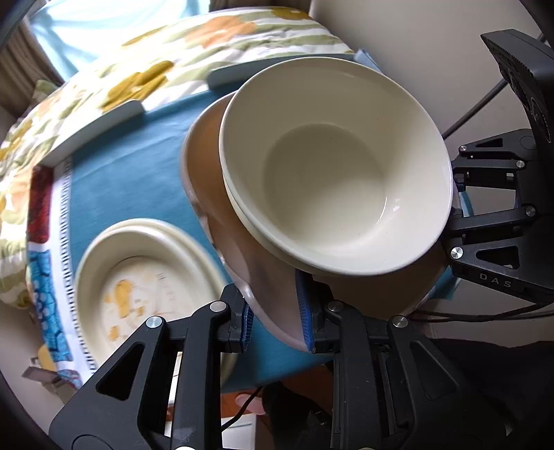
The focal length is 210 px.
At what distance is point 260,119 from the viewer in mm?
110

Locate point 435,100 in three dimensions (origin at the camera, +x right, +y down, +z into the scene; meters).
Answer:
(0.532, -0.378, 0.494)

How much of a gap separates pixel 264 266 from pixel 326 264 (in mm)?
37

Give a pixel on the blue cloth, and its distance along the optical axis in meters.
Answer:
(121, 166), 0.235 meters

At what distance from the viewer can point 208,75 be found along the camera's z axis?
0.256 metres

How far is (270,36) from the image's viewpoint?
2.057 ft

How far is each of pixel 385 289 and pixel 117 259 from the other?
0.244m

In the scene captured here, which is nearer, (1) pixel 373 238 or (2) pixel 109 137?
(1) pixel 373 238

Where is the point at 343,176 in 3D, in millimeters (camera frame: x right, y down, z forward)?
(42, -23, 130)

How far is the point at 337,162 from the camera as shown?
131 millimetres

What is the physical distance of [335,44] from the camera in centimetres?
62.5

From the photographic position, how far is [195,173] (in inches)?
3.58

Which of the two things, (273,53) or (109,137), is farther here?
(273,53)

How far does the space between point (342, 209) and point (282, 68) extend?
89mm

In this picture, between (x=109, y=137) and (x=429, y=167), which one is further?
(x=109, y=137)

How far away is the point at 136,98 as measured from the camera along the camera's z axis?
0.491 metres

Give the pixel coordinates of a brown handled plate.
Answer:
(221, 193)

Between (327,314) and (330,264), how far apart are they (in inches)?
0.94

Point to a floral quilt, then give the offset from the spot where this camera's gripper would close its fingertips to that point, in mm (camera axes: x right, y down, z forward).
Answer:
(172, 52), offset (-402, -652, 439)

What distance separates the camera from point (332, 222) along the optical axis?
0.123m
